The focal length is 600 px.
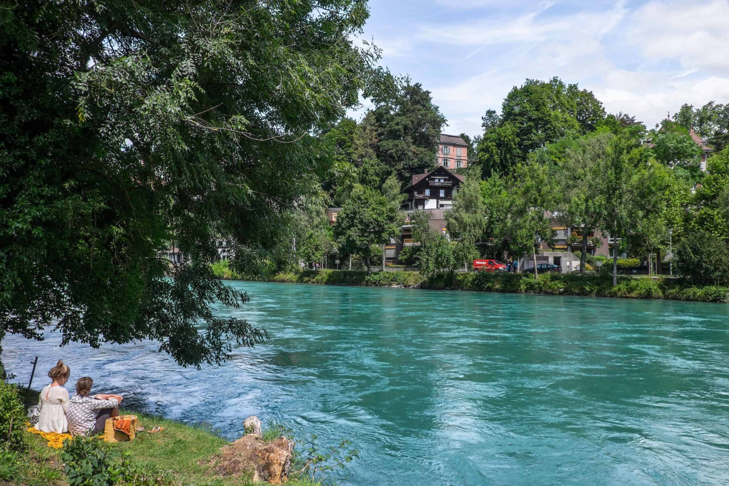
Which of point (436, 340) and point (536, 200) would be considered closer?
point (436, 340)

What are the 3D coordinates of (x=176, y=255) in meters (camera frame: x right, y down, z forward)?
(-4.70, 0.31, 14.90)

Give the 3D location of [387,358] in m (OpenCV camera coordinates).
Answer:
(0.82, 4.20, 21.66)

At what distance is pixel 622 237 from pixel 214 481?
161 feet

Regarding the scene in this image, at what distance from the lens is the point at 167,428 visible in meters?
10.8

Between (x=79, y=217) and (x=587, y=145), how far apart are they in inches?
2190

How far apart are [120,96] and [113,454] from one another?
569cm

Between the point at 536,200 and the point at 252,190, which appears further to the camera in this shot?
the point at 536,200

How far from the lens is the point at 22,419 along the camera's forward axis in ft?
23.8

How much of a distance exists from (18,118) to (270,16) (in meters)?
4.57

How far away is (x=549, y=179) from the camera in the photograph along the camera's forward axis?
5906 cm

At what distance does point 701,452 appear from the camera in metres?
12.0

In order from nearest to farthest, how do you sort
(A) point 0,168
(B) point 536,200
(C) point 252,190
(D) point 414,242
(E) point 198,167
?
(A) point 0,168, (E) point 198,167, (C) point 252,190, (B) point 536,200, (D) point 414,242

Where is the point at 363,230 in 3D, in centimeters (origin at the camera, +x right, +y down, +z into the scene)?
(-11, -142, 6756)

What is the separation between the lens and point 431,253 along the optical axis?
5978cm

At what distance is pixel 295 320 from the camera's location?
109 ft

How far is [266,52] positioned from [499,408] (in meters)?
10.3

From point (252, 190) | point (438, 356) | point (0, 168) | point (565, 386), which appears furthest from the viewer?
point (438, 356)

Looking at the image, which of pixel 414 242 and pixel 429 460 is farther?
pixel 414 242

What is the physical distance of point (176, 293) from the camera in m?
14.1

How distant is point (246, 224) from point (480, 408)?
7.46 metres

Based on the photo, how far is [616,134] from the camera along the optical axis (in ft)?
261

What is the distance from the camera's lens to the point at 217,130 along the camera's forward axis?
1040 centimetres
